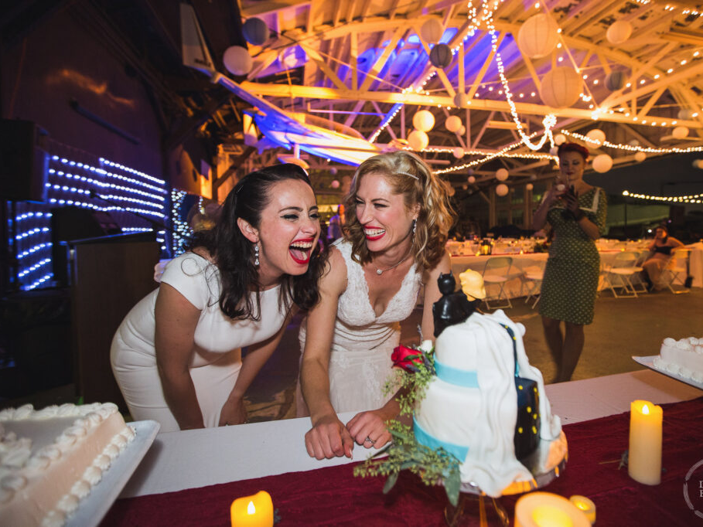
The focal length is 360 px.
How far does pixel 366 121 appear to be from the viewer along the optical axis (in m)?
16.7

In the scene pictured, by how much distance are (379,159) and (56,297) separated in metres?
3.46

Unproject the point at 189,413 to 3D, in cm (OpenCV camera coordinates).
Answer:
(-75, 70, 170)

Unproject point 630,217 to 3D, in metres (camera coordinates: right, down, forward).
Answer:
(14.48, -2.38, 18.27)

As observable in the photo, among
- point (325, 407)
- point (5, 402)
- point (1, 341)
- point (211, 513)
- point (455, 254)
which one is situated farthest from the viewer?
point (455, 254)

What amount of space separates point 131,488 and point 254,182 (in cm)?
114

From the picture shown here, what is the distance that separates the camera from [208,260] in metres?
1.69

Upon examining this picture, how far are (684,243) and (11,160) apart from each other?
658 inches

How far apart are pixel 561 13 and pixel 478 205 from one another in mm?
20522

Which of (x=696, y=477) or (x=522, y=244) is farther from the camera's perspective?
(x=522, y=244)

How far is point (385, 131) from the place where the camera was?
18.3 m

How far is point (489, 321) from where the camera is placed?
0.72m

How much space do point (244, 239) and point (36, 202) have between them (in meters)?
3.19

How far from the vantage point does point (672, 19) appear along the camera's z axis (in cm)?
733

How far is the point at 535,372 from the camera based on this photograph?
0.76 metres

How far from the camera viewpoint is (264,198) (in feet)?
5.02

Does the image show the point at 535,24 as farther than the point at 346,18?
No

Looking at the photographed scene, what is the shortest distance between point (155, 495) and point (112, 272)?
8.36ft

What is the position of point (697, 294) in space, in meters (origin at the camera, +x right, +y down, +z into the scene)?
(7.62, 0.69, 7.73)

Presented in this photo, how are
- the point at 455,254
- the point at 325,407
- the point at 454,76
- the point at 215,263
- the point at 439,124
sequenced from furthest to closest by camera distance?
the point at 439,124
the point at 454,76
the point at 455,254
the point at 215,263
the point at 325,407

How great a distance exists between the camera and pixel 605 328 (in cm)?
524

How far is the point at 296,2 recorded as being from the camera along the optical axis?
5655mm

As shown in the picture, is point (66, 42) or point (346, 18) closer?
point (66, 42)
